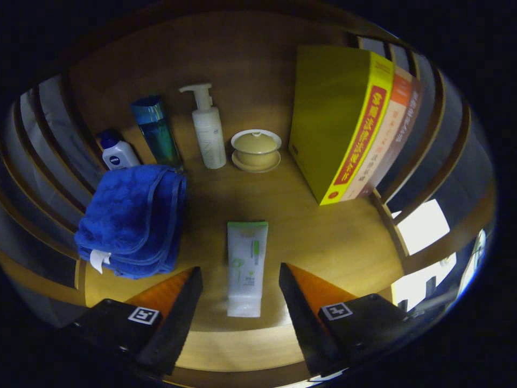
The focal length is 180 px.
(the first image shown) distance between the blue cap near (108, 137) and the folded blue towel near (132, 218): 0.204 m.
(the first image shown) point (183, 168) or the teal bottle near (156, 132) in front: The teal bottle near (156, 132).
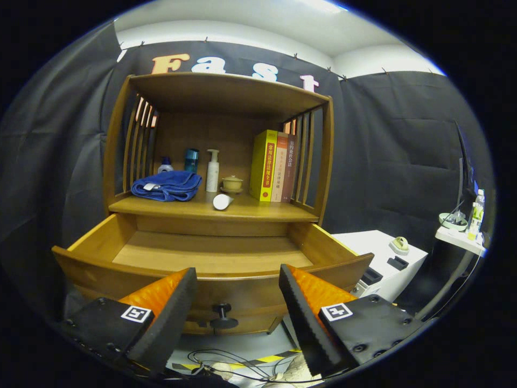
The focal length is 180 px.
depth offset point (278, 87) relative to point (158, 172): -0.225 m.
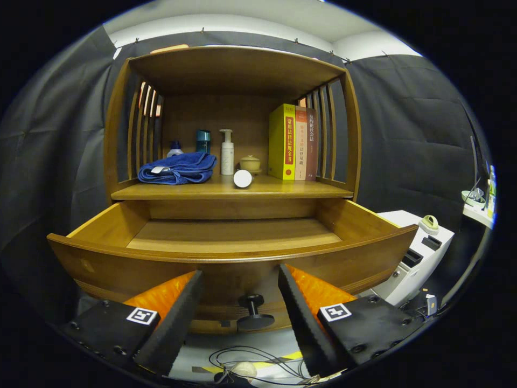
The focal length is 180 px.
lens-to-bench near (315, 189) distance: 0.398 m.
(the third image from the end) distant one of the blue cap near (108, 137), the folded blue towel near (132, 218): The blue cap.
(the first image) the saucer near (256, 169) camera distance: 0.295 m.
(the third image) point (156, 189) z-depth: 0.326 m.
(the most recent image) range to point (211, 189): 0.349 m.
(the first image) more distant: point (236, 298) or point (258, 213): Point (258, 213).
